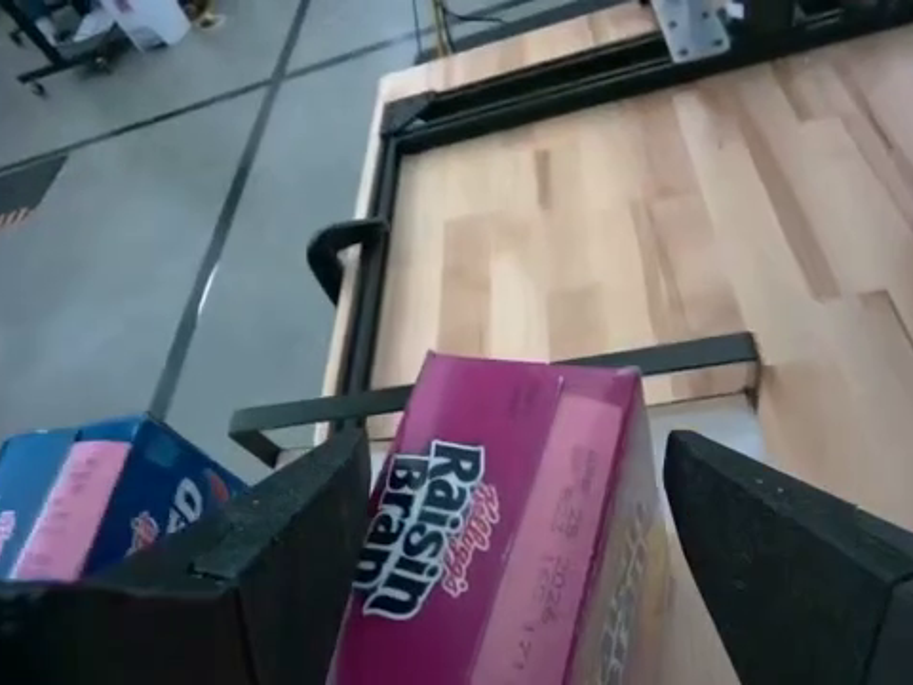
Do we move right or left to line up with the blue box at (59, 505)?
Going by the photo, left.
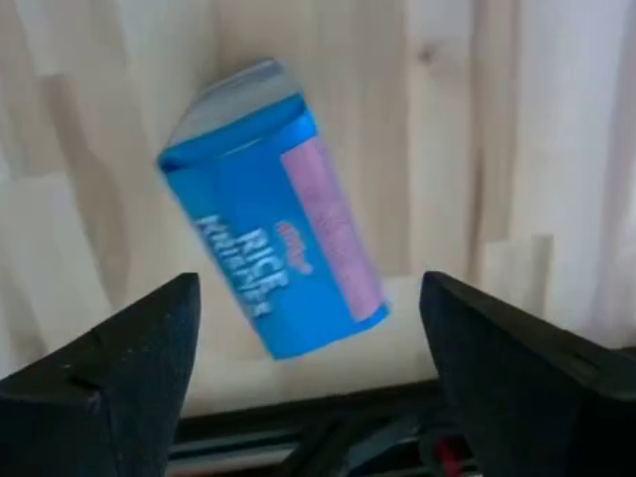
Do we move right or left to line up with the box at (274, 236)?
Going by the photo, left.
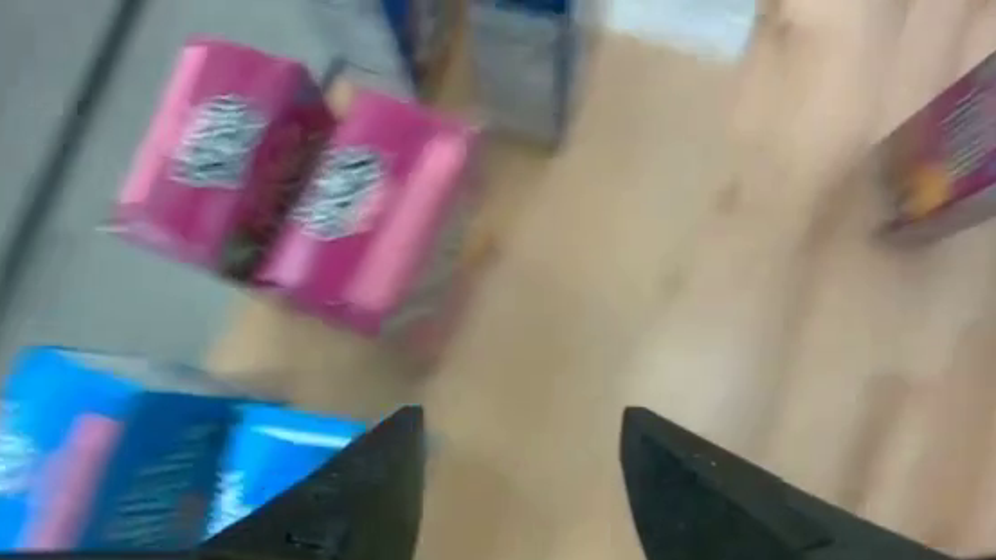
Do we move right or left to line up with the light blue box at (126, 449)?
Going by the photo, left.
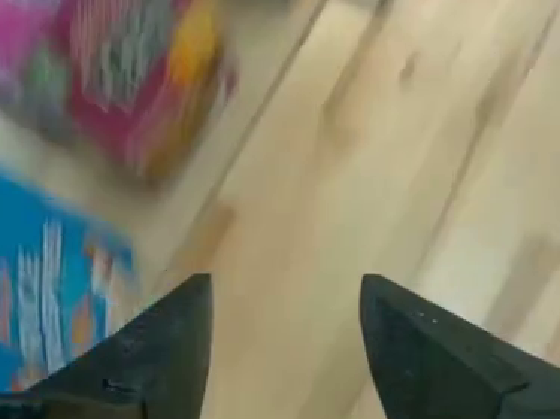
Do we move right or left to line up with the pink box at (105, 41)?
Going by the photo, left.
